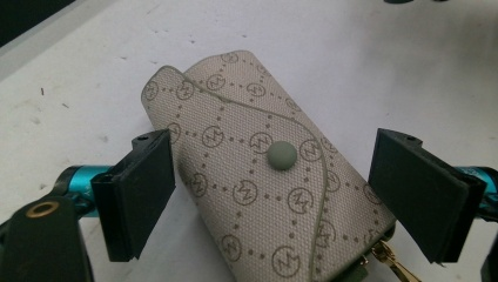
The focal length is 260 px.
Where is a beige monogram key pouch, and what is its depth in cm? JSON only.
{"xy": [296, 220], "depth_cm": 7.7}
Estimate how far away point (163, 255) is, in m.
0.101
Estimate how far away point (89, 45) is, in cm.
15.8
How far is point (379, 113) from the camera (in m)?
0.137
